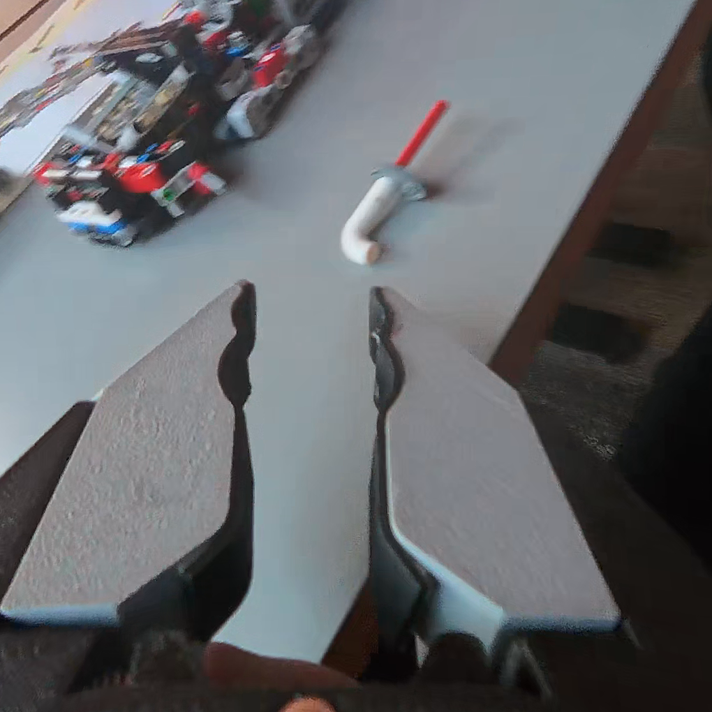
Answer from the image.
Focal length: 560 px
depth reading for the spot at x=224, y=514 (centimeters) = 7.4
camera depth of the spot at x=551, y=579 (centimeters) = 7.0
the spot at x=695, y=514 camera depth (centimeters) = 24.3
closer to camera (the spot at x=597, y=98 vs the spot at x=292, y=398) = spot at x=292, y=398
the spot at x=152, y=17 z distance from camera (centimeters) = 39.5
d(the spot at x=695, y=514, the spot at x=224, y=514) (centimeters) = 23.3
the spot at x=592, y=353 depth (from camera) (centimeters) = 90.6
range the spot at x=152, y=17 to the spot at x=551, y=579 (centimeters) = 46.0
